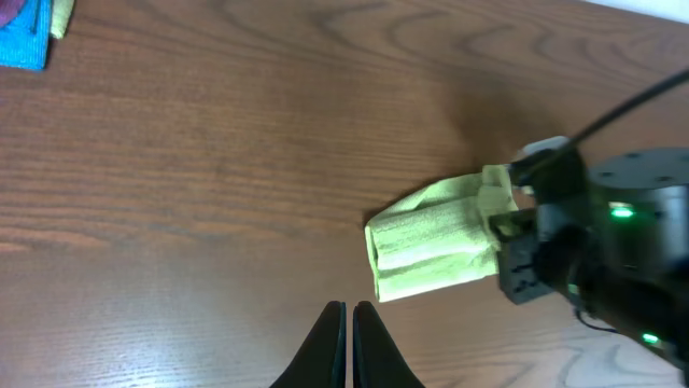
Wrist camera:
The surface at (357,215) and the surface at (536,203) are 0.18 meters apart.
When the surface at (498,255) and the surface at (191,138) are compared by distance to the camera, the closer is the surface at (498,255).
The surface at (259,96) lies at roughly 0.37 meters from the camera.
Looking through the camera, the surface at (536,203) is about 0.28 meters away.
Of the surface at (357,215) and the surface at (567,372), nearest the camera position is the surface at (357,215).
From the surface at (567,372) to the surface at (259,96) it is 0.53 meters.
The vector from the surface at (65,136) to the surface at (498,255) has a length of 0.40 meters.
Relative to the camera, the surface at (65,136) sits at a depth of 0.31 meters.
